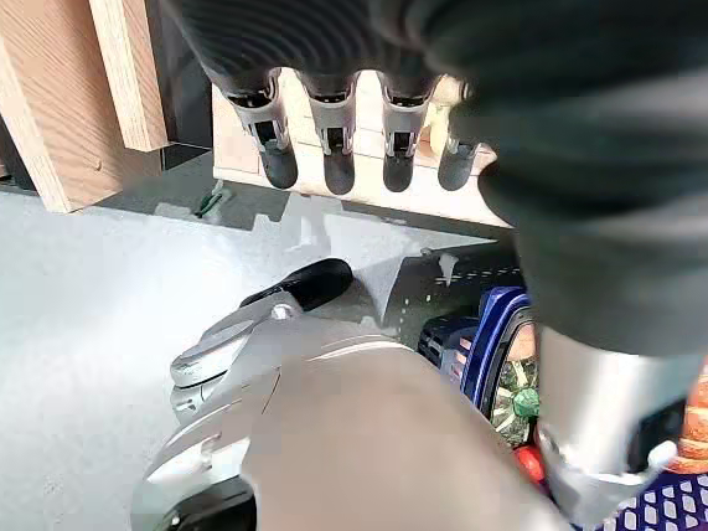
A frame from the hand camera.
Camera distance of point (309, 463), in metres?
0.105m, roughly.
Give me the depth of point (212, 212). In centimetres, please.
The depth is 64.2cm.
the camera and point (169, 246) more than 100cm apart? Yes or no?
No.
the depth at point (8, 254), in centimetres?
That's 60.7cm.
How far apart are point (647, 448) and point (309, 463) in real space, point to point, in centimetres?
I get 7.8cm.
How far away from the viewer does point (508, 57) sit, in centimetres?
Approximately 4.6cm.
